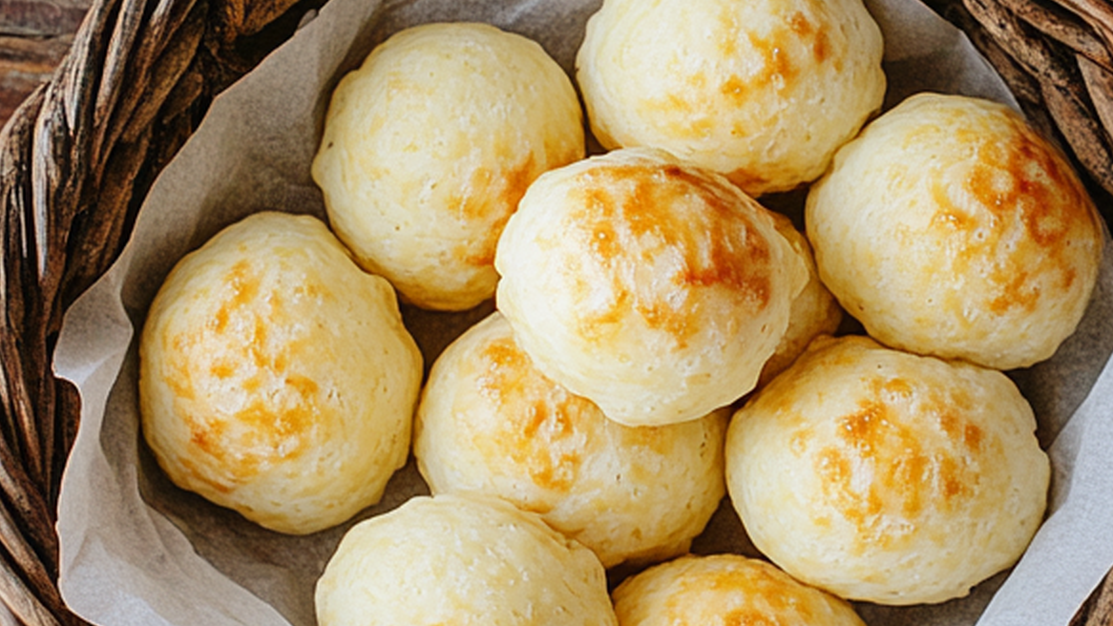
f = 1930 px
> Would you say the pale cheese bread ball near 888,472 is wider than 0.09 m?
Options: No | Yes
No
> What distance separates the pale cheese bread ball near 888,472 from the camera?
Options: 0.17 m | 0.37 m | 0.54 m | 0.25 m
0.37 m
